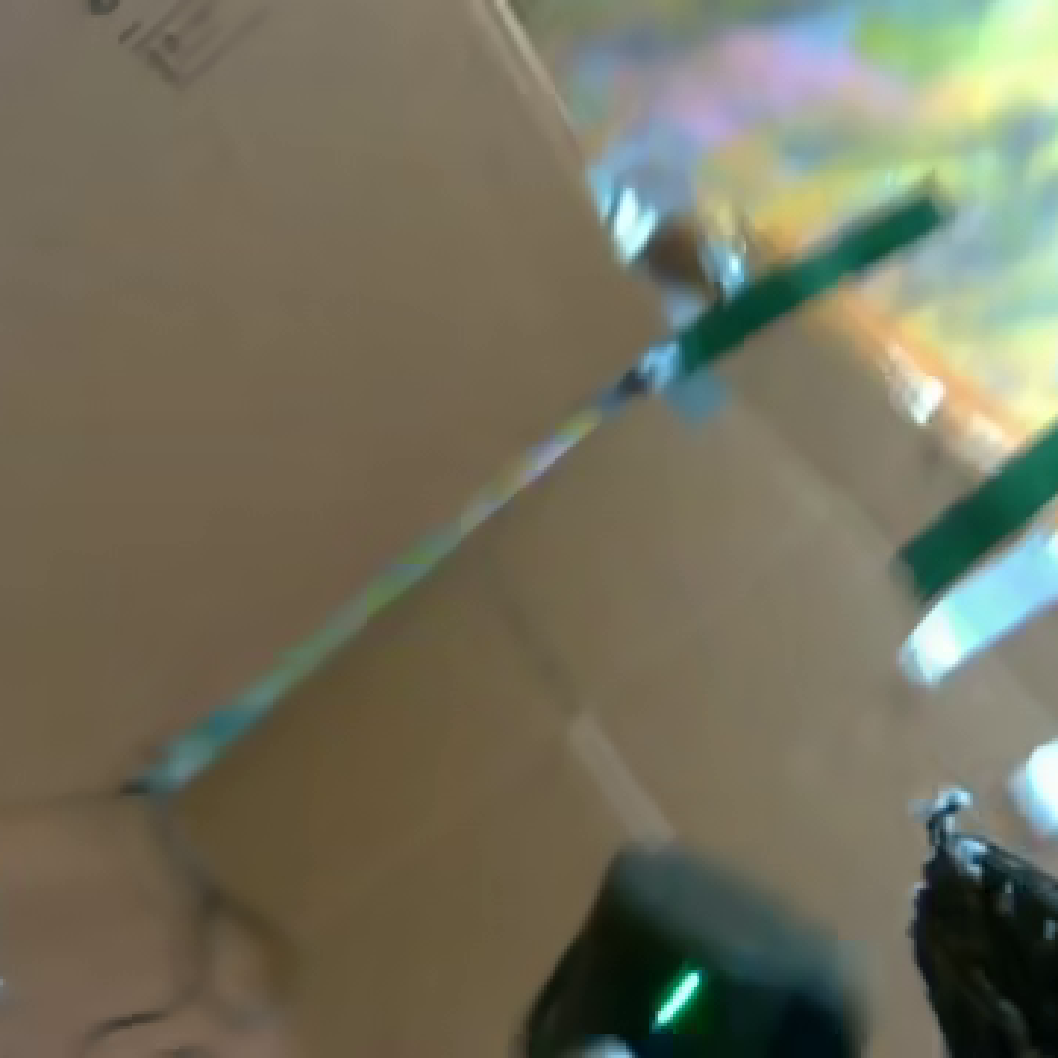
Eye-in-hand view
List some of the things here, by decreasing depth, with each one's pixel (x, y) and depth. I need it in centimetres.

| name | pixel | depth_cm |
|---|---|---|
| green tape strip | [883, 233] | 89.7 |
| black plastic object | [677, 953] | 22.2 |

